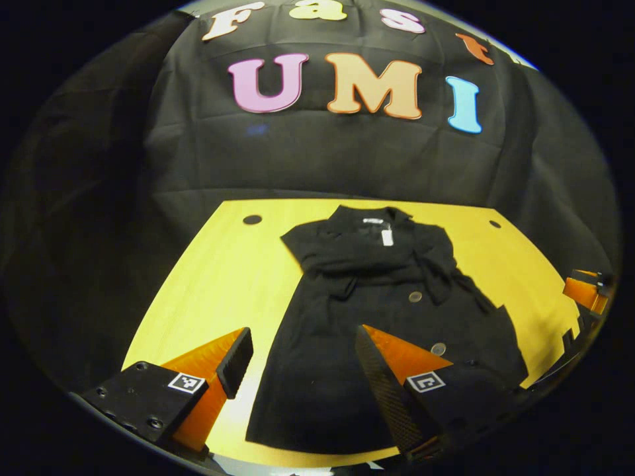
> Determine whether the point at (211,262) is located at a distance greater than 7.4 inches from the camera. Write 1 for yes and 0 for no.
1
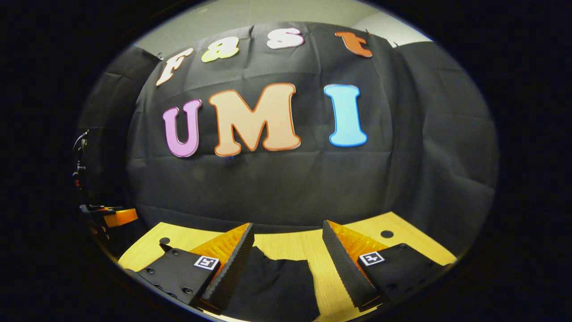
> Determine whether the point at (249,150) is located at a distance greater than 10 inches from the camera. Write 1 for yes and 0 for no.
1
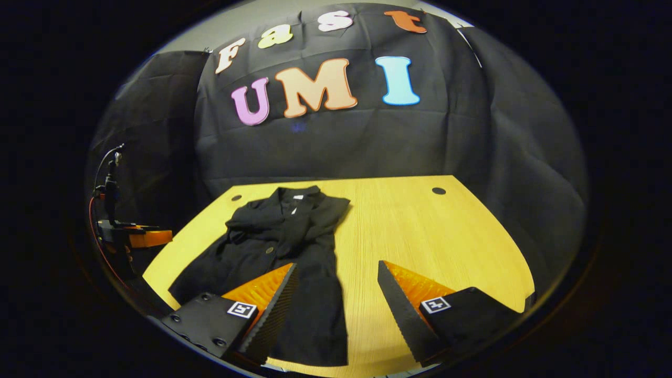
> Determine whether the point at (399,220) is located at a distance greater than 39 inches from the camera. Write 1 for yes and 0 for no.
0
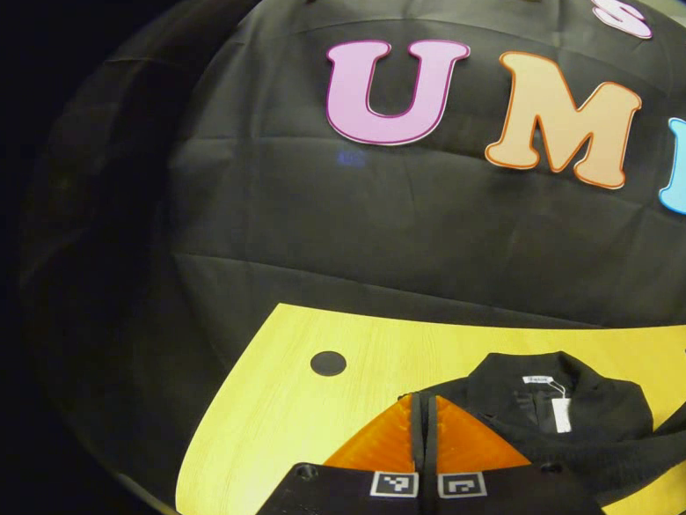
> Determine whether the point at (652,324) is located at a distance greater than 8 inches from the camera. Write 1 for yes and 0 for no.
1
